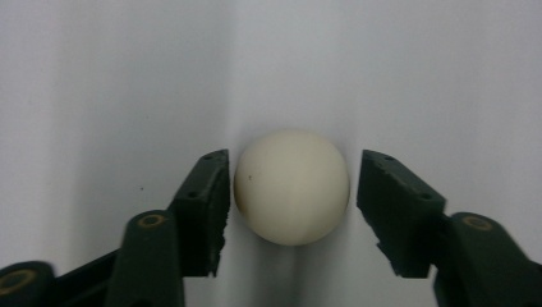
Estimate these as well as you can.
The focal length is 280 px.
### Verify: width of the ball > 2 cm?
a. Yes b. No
a

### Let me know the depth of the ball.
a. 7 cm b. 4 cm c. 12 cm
a

